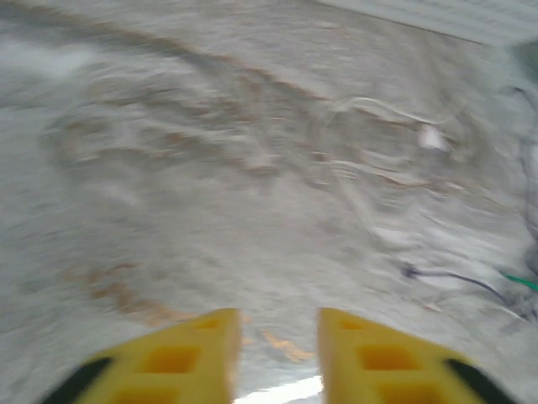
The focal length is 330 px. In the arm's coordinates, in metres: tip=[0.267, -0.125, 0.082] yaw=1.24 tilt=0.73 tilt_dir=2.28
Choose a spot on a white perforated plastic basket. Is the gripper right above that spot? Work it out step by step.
White perforated plastic basket: at (499, 23)
Going straight down, the gripper lands at: (217, 298)
Offset right in the picture ≈ 0.171 m
Offset up in the picture ≈ 0.170 m
Picture right, in the arm's axes = (cos(yaw), sin(yaw)) = (cos(1.24), sin(1.24)) = (0.325, 0.946)
Picture up, in the arm's axes = (-sin(yaw), cos(yaw)) = (-0.946, 0.325)
Move = offset right × picture right + offset up × picture up = 0.171 × (0.325, 0.946) + 0.170 × (-0.946, 0.325) = (-0.105, 0.217) m
New position = tip + move = (0.267, -0.125) + (-0.105, 0.217) = (0.162, 0.092) m
Length of the move = √((-0.105)² + 0.217²) = 0.241 m
Lined up (within 0.02 m)? 0.241 ≥ 0.02, so no
